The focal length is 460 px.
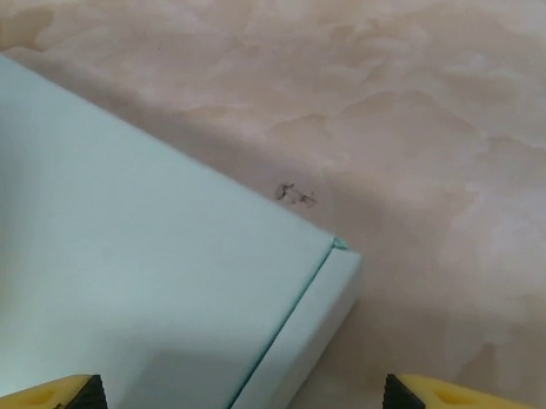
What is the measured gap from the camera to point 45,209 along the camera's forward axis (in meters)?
0.119

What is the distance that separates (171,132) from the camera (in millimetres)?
174

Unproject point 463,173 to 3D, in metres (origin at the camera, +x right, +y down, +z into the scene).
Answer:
(0.058, -0.009, 0.146)

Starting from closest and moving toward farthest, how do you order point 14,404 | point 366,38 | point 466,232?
point 14,404
point 466,232
point 366,38

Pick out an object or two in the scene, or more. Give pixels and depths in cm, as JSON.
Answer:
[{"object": "paper box", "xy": [102, 255], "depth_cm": 11.0}]

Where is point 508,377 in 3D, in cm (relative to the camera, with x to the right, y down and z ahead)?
(6.1, 4.5, 12.1)

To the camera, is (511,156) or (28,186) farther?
(511,156)

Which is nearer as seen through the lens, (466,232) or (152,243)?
(152,243)

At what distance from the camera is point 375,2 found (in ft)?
0.589

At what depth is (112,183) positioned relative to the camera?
11.8 cm

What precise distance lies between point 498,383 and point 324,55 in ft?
0.397

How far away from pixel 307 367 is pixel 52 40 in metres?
0.184

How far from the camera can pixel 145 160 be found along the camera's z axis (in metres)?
0.120

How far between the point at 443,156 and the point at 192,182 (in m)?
0.082

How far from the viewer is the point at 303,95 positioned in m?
0.169

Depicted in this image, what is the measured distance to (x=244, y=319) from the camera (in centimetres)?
10.0

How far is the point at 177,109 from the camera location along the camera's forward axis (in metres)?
0.177

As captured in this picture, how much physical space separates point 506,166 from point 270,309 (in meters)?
0.091
